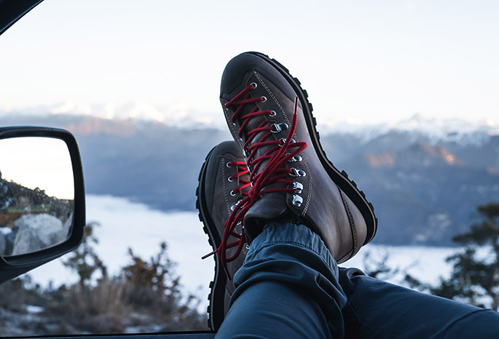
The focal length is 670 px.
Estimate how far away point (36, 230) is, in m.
0.668
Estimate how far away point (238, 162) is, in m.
0.894
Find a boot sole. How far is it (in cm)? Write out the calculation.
Position in the image: (320, 152)
Edges: (262, 53), (374, 233)
Span in pixels = sqrt((374 - 262)^2 + (233 - 53)^2) = 212 px
Real span ≈ 25.9 cm
Distance from the camera = focal length * real span / span in pixels = 670 * 25.9 / 212 = 81.9 cm
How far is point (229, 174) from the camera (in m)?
0.881
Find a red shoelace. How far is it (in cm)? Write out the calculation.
Position in the image: (267, 174)
Edges: (229, 278), (264, 98)
Span in pixels = sqrt((264 - 229)^2 + (278 - 98)^2) = 183 px
Real span ≈ 21.6 cm
Distance from the camera = focal length * real span / span in pixels = 670 * 21.6 / 183 = 79.1 cm
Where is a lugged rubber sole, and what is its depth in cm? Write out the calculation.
Position in the image: (215, 244)
Edges: (207, 153), (219, 326)
Span in pixels = sqrt((219 - 207)^2 + (326 - 153)^2) = 173 px
Real span ≈ 20.8 cm
Distance from the camera = focal length * real span / span in pixels = 670 * 20.8 / 173 = 80.6 cm
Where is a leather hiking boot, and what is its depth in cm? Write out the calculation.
Position in the image: (288, 159)
Edges: (233, 59), (344, 260)
Span in pixels = sqrt((344 - 233)^2 + (260 - 59)^2) = 230 px
Real span ≈ 27.7 cm
Distance from the camera = focal length * real span / span in pixels = 670 * 27.7 / 230 = 80.7 cm
